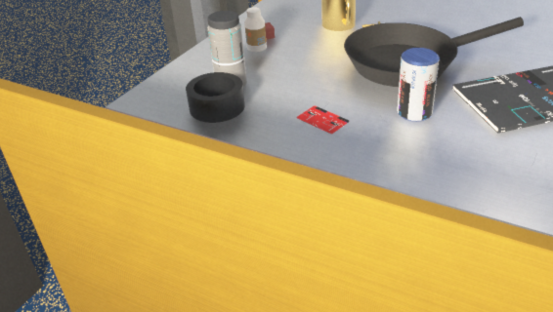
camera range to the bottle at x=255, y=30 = 1219 mm
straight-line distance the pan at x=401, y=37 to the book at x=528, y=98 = 337 mm
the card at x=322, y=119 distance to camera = 1016 mm
